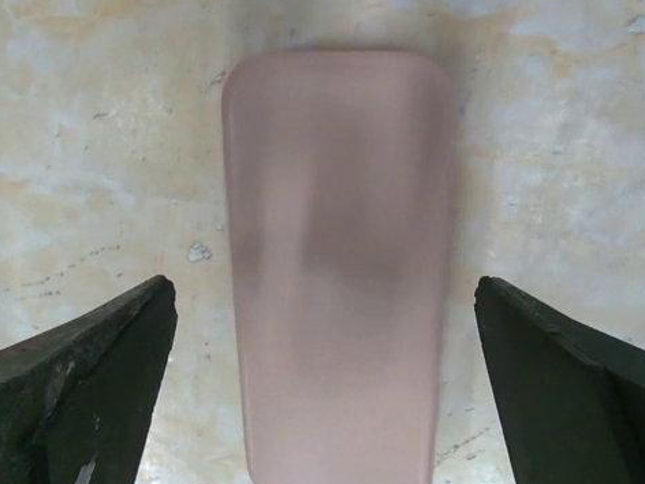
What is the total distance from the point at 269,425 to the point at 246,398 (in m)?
0.013

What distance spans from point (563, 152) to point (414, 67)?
0.204 ft

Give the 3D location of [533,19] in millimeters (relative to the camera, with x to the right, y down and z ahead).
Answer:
(67, -70, 162)

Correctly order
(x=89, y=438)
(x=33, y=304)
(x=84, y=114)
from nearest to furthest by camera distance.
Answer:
1. (x=89, y=438)
2. (x=84, y=114)
3. (x=33, y=304)

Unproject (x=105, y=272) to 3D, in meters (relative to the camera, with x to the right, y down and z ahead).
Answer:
(-0.086, 0.012, 0.218)

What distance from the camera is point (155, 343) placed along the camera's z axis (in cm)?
13.4

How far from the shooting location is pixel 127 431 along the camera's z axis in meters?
0.117

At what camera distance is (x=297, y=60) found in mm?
154

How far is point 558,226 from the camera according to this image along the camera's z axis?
183 mm

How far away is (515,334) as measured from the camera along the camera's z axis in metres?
0.118

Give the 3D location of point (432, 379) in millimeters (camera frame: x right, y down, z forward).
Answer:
(38, 47, 183)

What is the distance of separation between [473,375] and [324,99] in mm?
122

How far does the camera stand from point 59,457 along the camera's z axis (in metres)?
0.088

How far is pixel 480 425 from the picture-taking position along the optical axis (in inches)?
8.49

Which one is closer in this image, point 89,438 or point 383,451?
point 89,438

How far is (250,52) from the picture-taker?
0.179 m

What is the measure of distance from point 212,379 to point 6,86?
13.8 centimetres

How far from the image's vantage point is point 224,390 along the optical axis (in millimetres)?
229

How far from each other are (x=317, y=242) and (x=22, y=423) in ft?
0.337

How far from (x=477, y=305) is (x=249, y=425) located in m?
0.099

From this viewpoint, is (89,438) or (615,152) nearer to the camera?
(89,438)

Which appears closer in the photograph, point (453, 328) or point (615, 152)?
point (615, 152)

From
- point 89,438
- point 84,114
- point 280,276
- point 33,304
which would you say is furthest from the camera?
point 33,304
